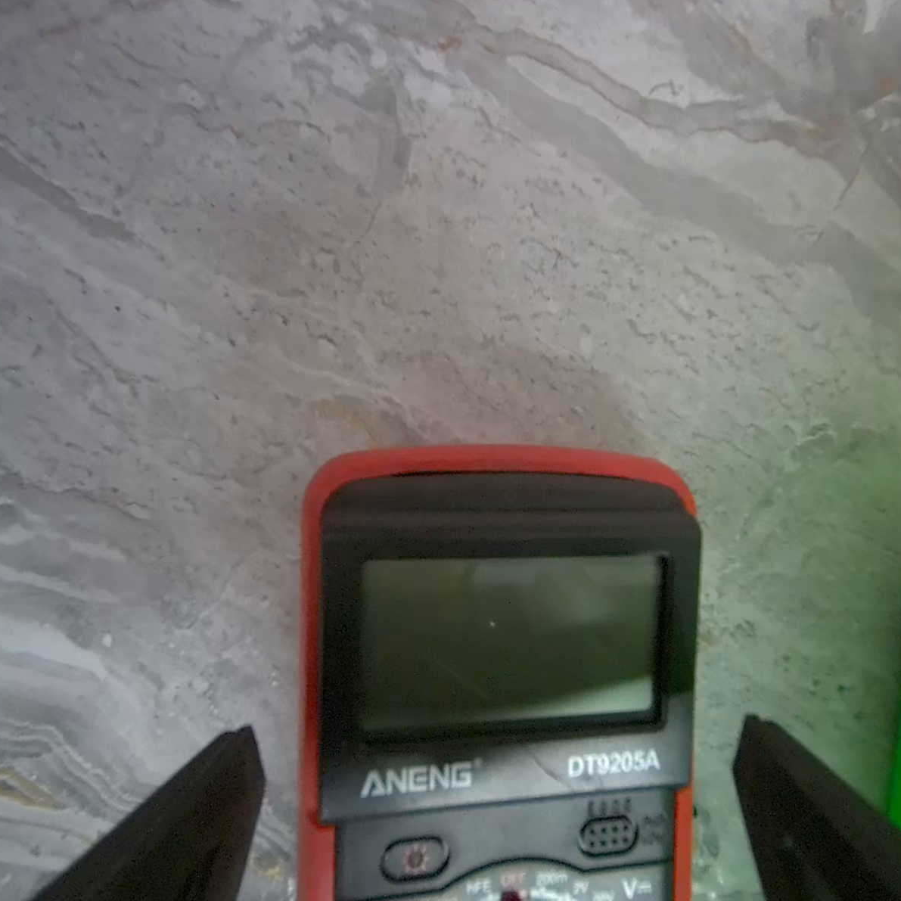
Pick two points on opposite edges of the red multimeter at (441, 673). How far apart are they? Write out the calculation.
Actual span ≈ 8.1 cm
Endpoints: (302, 672), (693, 677)
Apparent span = √((693 - 302)² + (677 - 672)²) = 391 px
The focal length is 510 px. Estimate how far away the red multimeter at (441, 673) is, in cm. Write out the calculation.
Distance = focal length × actual span / apparent span = 510 × 8.1 / 391 = 10.6 cm
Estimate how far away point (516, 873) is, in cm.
10.3
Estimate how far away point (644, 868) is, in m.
0.108
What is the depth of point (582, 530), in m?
0.106
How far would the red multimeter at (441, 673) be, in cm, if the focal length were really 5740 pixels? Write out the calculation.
Distance = focal length × actual span / apparent span = 5740 × 8.1 / 391 = 118.9 cm
